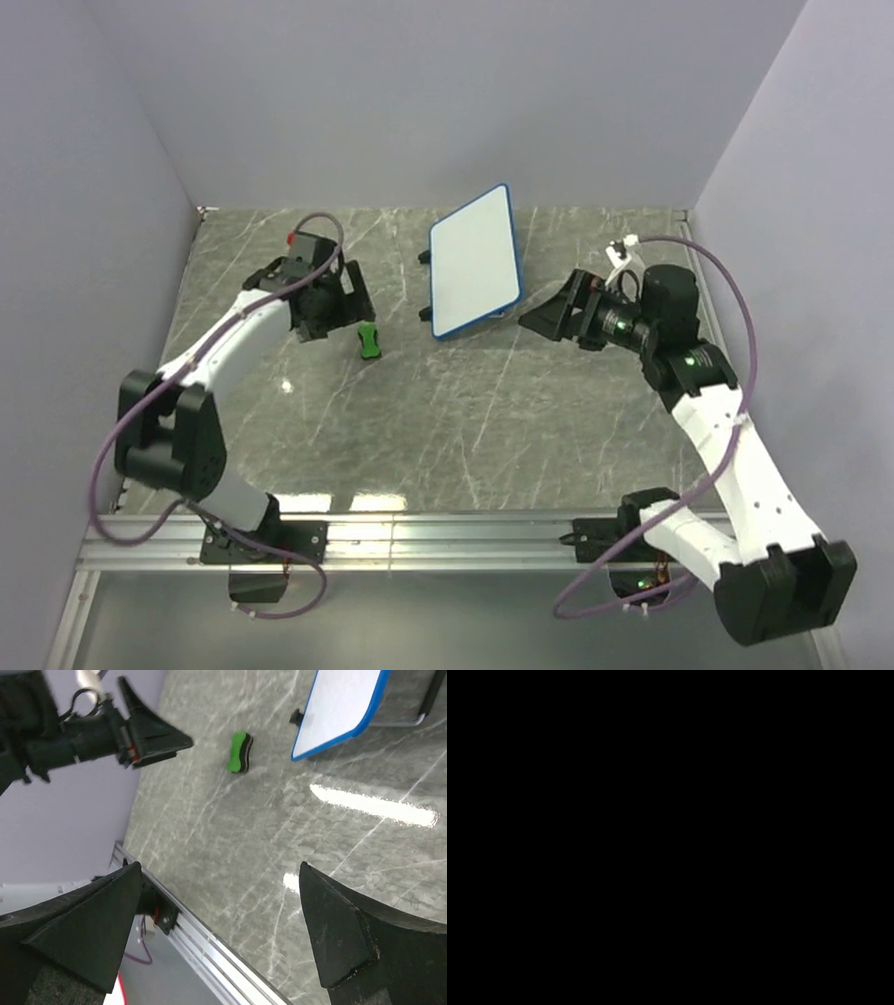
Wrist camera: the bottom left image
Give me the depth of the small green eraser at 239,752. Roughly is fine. Approx. 48 centimetres.
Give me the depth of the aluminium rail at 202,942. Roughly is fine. Approx. 53 centimetres.
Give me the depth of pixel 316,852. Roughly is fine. Approx. 38 centimetres.
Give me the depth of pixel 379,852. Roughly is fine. Approx. 32 centimetres.
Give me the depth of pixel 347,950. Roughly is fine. Approx. 9 centimetres.
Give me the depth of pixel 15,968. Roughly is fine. Approx. 6 centimetres.
